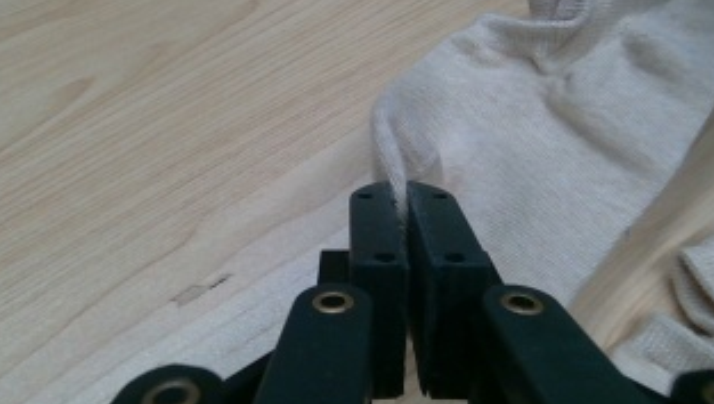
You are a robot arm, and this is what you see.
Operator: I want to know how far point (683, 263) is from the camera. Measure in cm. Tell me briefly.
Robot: It's about 15 centimeters away.
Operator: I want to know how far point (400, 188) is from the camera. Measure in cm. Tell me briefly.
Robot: It's about 12 centimeters away.
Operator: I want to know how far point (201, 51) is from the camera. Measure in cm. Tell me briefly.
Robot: It's about 22 centimeters away.
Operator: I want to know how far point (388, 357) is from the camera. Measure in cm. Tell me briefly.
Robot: It's about 8 centimeters away.
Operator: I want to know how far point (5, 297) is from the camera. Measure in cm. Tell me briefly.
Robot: It's about 15 centimeters away.
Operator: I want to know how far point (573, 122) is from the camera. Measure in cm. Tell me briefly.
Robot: It's about 15 centimeters away.
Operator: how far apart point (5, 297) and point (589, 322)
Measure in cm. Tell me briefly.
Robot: I'd say 18 centimeters.
